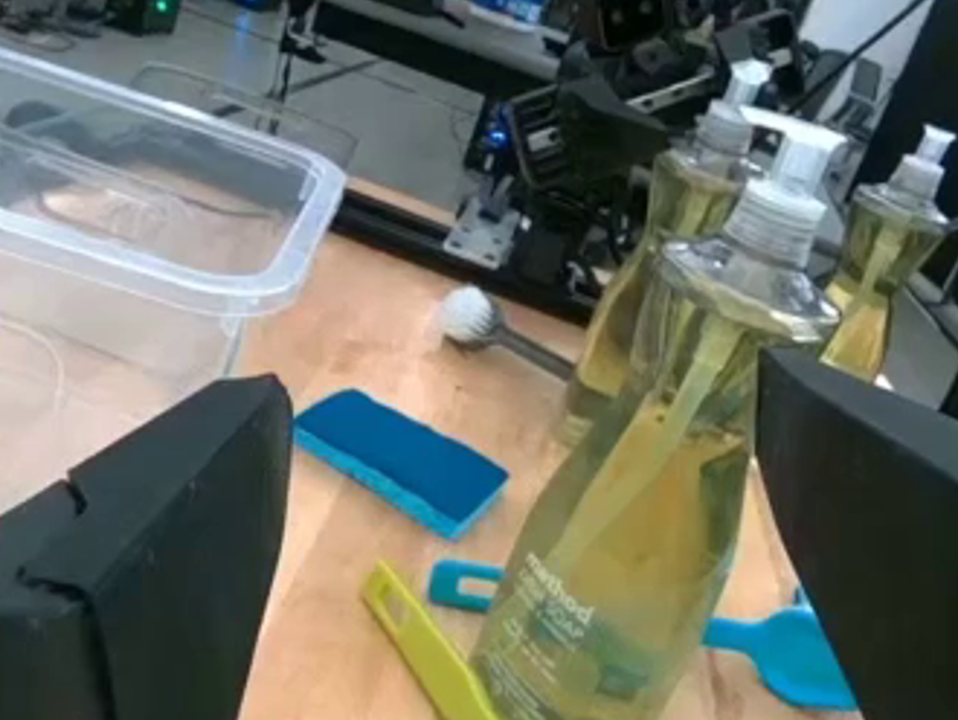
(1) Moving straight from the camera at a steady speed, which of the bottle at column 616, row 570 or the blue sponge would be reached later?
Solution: the blue sponge
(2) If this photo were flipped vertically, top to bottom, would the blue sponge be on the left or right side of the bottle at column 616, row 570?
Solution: left
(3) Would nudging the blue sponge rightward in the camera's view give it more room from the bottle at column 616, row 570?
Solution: no
